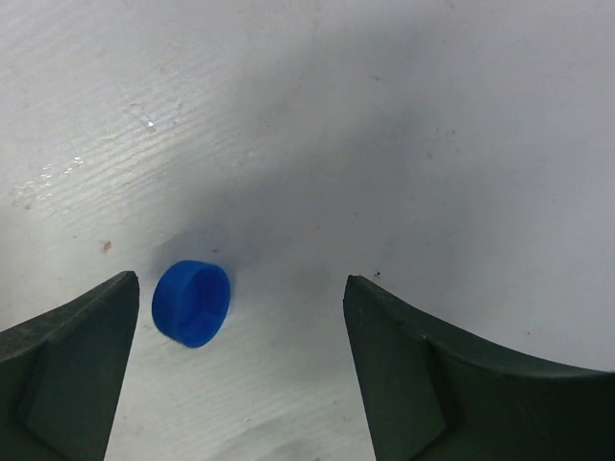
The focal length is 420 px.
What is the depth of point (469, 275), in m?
0.161
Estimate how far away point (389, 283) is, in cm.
16.3
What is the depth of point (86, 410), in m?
0.101
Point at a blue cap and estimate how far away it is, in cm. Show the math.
Position in the image: (193, 290)
Edge pixels: (172, 338), (210, 263)
Size in pixels = √((210 - 172)² + (338 - 263)²) = 84 px
True size ≈ 3.1 cm
Depth = focal length × true size / size in pixels = 420 × 3.1 / 84 = 15.5 cm
